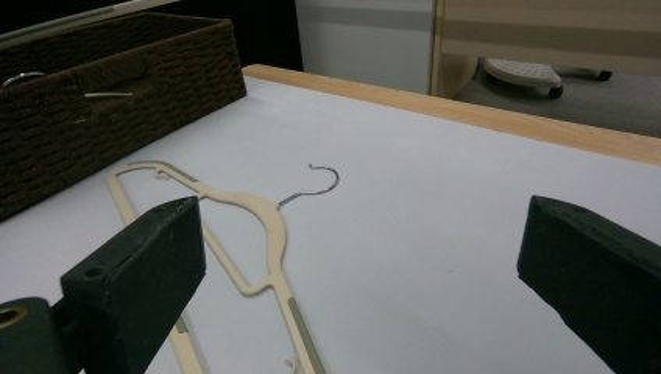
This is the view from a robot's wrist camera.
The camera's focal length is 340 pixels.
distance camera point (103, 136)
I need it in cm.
41.8 cm.
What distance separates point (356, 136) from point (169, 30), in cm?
43.1 cm.
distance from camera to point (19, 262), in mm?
320 mm.
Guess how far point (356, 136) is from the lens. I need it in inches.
16.9 in.
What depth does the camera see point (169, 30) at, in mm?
609 mm.
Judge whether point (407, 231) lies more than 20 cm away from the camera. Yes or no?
Yes.
